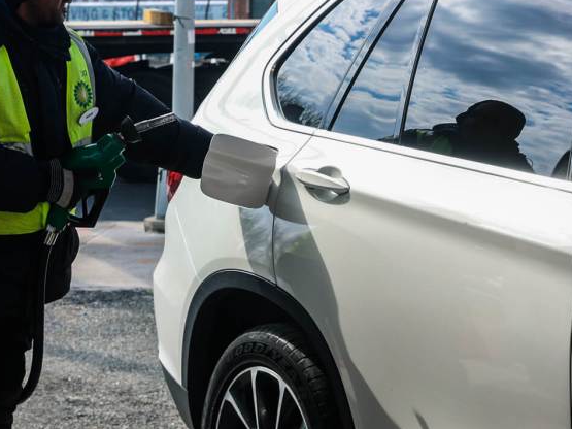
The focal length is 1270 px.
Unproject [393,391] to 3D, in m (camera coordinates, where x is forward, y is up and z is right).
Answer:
(2.87, -0.39, 0.24)

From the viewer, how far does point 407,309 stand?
2809mm

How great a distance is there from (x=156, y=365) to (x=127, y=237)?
12.1 feet

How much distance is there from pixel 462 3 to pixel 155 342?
3.55 metres

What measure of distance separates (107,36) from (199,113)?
28.9 feet

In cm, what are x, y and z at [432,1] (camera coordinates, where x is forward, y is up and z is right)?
(315, 52, 36)

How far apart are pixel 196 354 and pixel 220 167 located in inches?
23.1

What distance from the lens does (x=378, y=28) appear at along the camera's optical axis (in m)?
3.30

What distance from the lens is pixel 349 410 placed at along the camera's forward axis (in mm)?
3020

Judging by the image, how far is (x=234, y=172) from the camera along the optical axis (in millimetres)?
3421

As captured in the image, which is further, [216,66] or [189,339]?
[216,66]

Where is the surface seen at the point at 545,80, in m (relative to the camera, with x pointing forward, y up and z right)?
(2.72, 0.28, 0.54)

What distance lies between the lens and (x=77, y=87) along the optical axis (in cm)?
353

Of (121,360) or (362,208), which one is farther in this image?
(121,360)

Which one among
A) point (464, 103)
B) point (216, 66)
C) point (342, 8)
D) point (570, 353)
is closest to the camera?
point (570, 353)

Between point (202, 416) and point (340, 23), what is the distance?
1178 millimetres

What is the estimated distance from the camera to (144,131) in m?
3.51

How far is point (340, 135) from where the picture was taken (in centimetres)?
325

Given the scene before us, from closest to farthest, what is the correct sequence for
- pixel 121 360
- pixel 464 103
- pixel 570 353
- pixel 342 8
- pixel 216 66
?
pixel 570 353 < pixel 464 103 < pixel 342 8 < pixel 121 360 < pixel 216 66

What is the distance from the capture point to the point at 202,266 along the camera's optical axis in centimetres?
361

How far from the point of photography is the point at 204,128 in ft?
12.4

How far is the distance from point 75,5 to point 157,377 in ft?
144

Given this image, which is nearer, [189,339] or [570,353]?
[570,353]
